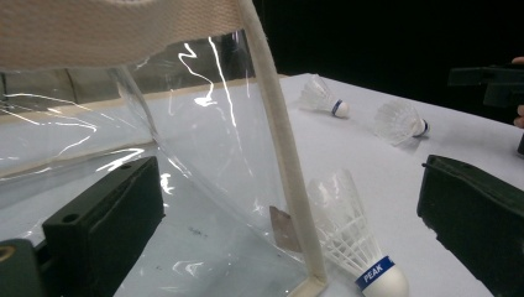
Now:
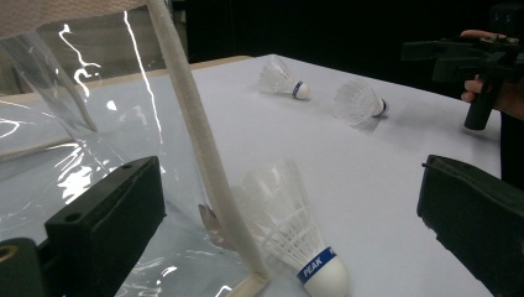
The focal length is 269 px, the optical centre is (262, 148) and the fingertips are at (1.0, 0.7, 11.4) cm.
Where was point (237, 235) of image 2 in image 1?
[307, 236]
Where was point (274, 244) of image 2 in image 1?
[335, 249]
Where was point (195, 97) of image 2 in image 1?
[283, 107]
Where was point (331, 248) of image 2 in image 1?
[389, 257]
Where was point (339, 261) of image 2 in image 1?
[398, 270]
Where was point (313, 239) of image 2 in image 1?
[371, 247]
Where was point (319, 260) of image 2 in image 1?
[380, 267]
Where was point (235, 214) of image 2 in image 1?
[307, 215]
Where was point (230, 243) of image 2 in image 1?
[297, 244]
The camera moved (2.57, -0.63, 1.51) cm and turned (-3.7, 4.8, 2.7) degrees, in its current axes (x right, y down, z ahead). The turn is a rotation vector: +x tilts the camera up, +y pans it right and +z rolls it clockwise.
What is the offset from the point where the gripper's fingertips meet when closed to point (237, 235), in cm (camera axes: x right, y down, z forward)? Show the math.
In image 1: (307, 236)
Lens distortion: small
Corrected for the turn = (307, 236) rotated by (3.7, -4.8, -2.7) degrees = (287, 215)
Disparity in x = 287 - 237 = 50 px
Pixels from centre = 287 - 262 = 25 px
Depth = (focal length · move right - pixels from centre · move ahead) / disparity = (269 · 2.57 - 25 · 1.51) / 50 = (691.33 - 37.75) / 50 = 653.58 / 50 = 13.1 cm
Right of the camera = (x - centre x) · depth / focal length = (237 - 262) · 13.1 / 269 = -1.2 cm
Down from the camera = (y - centre y) · depth / focal length = (235 - 148) · 13.1 / 269 = 4.2 cm
From the fingertips = (right, down, depth) - fingertips = (-1.2, 4.2, 13.1) - (1.0, 0.7, 11.4) = (-2.2, 3.5, 1.7) cm
Would closing now pinch that exact spot? no
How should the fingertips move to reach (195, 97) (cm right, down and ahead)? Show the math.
In image 1: (283, 107)
Lens distortion: small
Corrected for the turn = (283, 107) rotated by (3.7, -4.8, -2.7) degrees = (258, 89)
Disparity in x = 258 - 195 = 63 px
Pixels from centre = 258 - 262 = -4 px
Depth = (focal length · move right - pixels from centre · move ahead) / disparity = (269 · 2.57 - (-4) · 1.51) / 63 = (691.33 - (-6.04)) / 63 = 697.37 / 63 = 11.1 cm
Right of the camera = (x - centre x) · depth / focal length = (195 - 262) · 11.1 / 269 = -2.8 cm
Down from the camera = (y - centre y) · depth / focal length = (97 - 148) · 11.1 / 269 = -2.1 cm
From the fingertips = (right, down, depth) - fingertips = (-2.8, -2.1, 11.1) - (1.0, 0.7, 11.4) = (-3.8, -2.8, -0.3) cm
Would closing now pinch that exact spot? no
